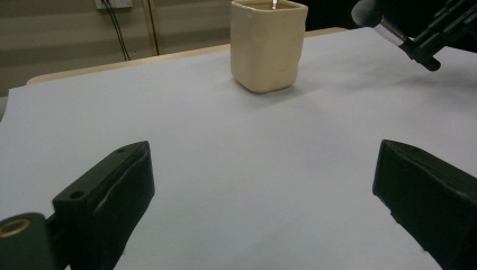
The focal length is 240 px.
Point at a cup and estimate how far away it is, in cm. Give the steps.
Pixel: (268, 44)
Endpoints: (231, 46), (302, 46)
Size in pixels = 302 − 231 = 71 px
Real size ≈ 9.6 cm
Distance from the camera = focal length × real size / size in pixels = 240 × 9.6 / 71 = 32.5 cm
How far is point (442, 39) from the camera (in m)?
0.334
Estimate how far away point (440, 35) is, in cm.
33.4
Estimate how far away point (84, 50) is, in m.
1.251
